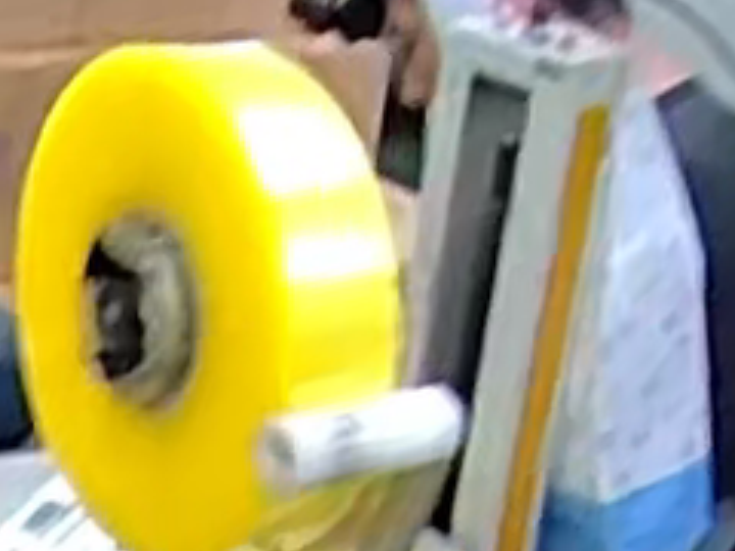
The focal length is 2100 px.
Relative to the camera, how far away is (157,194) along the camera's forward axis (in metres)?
0.796

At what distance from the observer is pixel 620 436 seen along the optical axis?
3.931ft

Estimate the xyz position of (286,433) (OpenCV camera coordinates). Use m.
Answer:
(-0.028, 0.055, 0.731)

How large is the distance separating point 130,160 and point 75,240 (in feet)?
0.176

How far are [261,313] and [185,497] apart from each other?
0.091m

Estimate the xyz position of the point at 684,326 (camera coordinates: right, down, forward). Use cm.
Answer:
(17.6, 2.8, 118.5)

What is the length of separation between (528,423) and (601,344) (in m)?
0.061

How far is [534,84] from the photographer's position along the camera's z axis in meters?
1.114

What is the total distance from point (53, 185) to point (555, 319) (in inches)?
15.69

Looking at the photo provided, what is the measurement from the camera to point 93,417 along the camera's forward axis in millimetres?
842

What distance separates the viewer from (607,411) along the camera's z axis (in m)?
1.191

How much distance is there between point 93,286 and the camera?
83.3 cm

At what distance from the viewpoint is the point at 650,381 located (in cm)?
119.1

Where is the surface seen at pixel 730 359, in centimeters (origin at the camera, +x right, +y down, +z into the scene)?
(28.7, 6.7, 169.1)

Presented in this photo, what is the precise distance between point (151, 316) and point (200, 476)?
0.064 m

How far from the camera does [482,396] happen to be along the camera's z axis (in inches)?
46.73

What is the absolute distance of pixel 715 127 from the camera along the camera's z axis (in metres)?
1.590
